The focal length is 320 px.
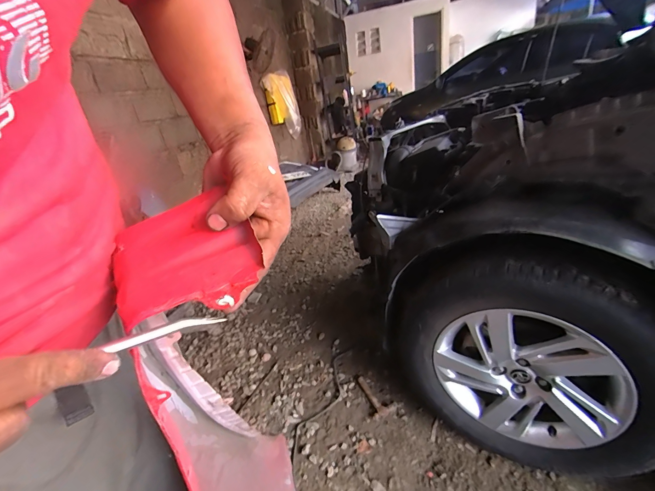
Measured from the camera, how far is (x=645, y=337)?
639 mm

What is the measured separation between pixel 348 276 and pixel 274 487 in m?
1.281

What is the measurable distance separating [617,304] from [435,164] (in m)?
0.585

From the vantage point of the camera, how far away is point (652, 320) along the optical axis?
628 millimetres

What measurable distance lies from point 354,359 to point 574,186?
0.960 metres

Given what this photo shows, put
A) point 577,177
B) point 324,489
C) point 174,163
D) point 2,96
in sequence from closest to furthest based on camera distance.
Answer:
point 2,96 < point 577,177 < point 324,489 < point 174,163

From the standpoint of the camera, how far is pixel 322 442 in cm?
105.1

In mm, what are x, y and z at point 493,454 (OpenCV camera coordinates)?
(489, 617, 957)

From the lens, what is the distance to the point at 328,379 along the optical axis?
126.4cm

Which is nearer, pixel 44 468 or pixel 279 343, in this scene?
pixel 44 468

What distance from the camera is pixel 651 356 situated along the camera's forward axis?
0.642 metres

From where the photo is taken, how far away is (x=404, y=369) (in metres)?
1.011

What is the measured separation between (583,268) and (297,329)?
116.3 centimetres

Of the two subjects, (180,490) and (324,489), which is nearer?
(180,490)

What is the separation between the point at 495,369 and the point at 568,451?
0.834 feet

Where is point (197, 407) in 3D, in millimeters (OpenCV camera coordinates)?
(-209, 260, 521)

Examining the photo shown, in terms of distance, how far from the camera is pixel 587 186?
70.3 cm

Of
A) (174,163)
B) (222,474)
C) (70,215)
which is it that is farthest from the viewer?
(174,163)

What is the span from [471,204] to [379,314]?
2.110 ft

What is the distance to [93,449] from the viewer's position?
1.318ft

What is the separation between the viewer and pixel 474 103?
65.98 inches

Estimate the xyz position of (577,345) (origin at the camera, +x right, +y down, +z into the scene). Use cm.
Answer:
(56.1, 22.4, 72.7)

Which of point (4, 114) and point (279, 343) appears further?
point (279, 343)
